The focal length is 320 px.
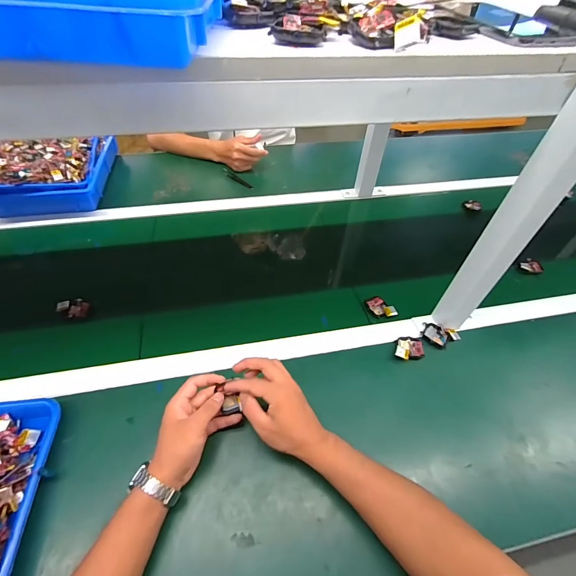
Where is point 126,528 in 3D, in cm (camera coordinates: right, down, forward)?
(-17.0, 25.4, 33.8)

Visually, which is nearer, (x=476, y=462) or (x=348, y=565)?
(x=348, y=565)

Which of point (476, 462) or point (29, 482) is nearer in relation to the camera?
point (29, 482)

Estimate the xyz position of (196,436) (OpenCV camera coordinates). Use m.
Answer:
(-0.110, 0.177, 0.382)

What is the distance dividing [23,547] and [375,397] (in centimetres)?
46.4

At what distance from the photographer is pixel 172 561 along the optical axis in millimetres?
361

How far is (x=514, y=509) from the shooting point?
427mm

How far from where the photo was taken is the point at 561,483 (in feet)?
1.42

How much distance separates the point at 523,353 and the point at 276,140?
3.082 ft

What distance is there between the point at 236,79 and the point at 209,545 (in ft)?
1.60

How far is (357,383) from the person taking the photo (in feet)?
1.65

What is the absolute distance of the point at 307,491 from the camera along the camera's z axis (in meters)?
0.41

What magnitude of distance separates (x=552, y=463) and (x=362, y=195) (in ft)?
2.15

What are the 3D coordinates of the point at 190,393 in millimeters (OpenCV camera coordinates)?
(-131, 141, 428)

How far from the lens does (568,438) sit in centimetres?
45.9

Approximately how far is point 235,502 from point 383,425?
0.744 ft

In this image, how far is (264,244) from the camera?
1.30 m

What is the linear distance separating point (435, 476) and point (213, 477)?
295 mm

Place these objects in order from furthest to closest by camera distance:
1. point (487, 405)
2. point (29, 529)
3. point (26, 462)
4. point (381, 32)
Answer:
point (487, 405), point (26, 462), point (29, 529), point (381, 32)

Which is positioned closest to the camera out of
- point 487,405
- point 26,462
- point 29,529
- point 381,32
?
point 381,32

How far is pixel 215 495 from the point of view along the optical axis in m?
0.41

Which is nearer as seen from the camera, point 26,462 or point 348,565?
point 348,565

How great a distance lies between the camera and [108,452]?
0.43m
